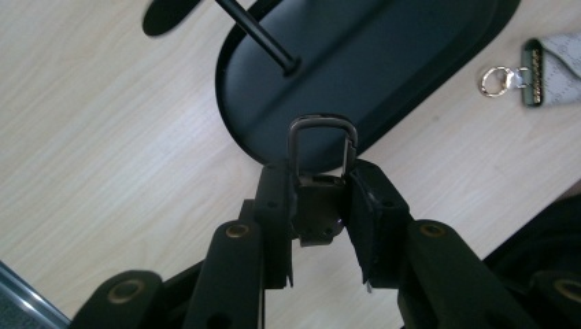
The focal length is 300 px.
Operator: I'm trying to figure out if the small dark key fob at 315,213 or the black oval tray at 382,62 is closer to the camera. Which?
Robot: the small dark key fob
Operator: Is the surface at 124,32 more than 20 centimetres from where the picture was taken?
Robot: yes
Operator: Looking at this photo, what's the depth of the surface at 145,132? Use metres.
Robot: approximately 0.274 metres
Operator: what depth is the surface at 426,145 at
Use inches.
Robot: approximately 11.4 inches
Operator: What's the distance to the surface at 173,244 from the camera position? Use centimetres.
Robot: approximately 29.0 centimetres
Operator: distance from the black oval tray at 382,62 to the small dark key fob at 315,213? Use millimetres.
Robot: approximately 220 millimetres
